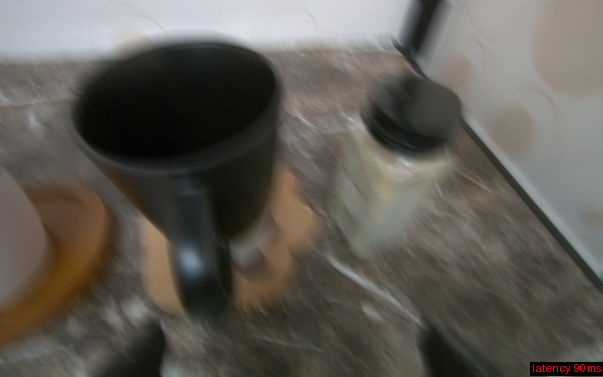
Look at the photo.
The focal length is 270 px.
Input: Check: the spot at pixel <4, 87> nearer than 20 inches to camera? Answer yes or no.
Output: Yes.
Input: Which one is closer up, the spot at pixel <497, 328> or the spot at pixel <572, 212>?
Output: The spot at pixel <497, 328>.
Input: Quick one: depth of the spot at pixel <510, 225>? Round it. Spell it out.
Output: Eight inches.
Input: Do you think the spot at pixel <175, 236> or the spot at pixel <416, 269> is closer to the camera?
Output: The spot at pixel <175, 236>.
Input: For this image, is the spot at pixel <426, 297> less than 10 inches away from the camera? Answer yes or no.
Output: Yes.
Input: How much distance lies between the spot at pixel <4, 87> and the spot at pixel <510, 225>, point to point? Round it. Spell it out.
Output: Twenty inches.
